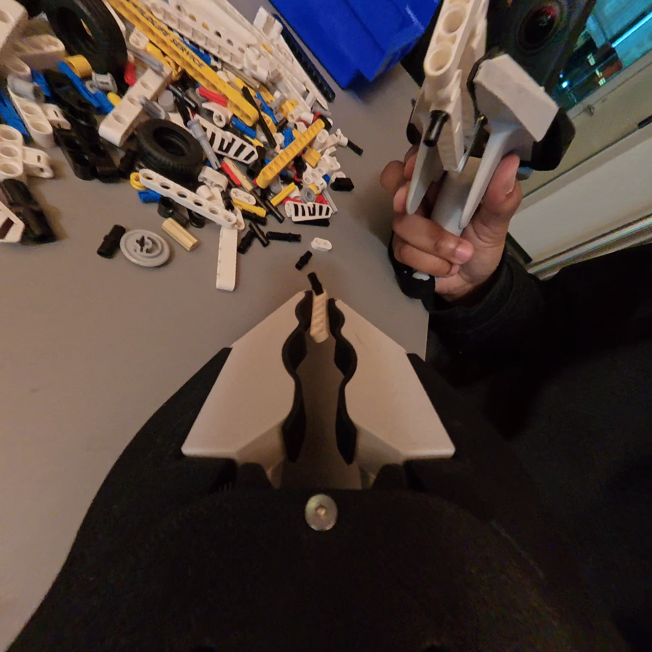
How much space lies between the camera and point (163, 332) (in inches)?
4.86

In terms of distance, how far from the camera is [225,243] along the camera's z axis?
0.484 feet

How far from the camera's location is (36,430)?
3.63 inches

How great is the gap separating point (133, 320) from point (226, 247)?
5.7 cm

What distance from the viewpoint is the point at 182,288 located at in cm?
13.4

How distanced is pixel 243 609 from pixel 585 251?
3.317m

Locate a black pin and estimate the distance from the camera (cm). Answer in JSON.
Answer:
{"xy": [314, 282], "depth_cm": 14.9}

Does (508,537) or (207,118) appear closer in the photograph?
(508,537)

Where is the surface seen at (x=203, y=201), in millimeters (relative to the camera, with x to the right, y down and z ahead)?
(-64, -65, 143)

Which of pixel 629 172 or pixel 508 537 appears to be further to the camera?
pixel 629 172

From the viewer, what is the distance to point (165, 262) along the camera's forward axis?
134 mm

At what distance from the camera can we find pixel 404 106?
38.5 cm

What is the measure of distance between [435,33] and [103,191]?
5.68 inches

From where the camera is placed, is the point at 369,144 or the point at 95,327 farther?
the point at 369,144

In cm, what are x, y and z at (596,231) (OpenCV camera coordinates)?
(233.3, -81.8, 235.6)

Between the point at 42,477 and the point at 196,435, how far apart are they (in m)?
0.069

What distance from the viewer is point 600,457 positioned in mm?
184

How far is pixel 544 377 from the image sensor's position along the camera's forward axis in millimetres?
238

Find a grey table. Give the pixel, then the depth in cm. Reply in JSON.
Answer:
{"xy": [70, 352], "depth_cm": 10.3}

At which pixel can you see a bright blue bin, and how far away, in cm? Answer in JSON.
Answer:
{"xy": [352, 38], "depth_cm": 25.9}
